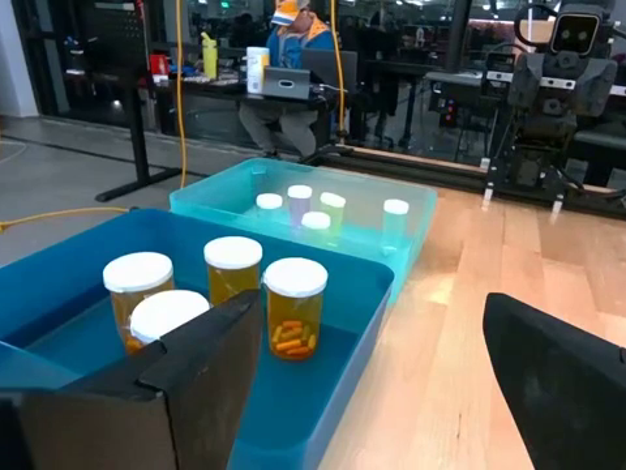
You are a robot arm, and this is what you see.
From where the picture was taken, the point at (273, 149) is about 2.87 m away.
Comparing how far the point at (552, 236) and the point at (5, 95) are from the camera, the farther is the point at (5, 95).
The camera is separated from the point at (80, 132) by 4.33 m.
The camera is separated from the point at (51, 169) by 3.31 m.
The camera is separated from the point at (437, 183) by 0.74 m.
Along the camera's viewing axis, the point at (581, 189) is 0.67 m out.
